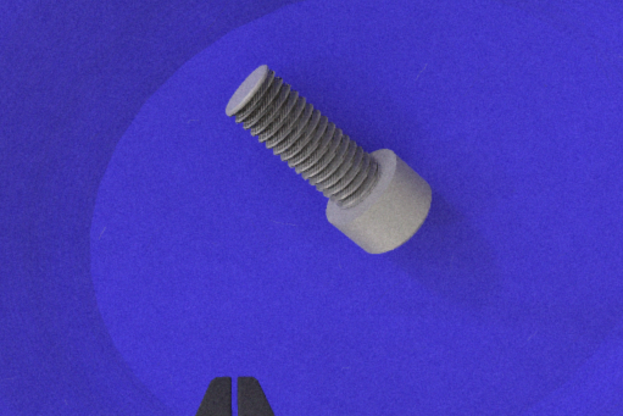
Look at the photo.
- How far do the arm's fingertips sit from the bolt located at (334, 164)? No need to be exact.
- 2 inches.
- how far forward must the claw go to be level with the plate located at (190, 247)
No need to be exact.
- 1 inch.
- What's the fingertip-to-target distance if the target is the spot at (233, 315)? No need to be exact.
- 1 inch.
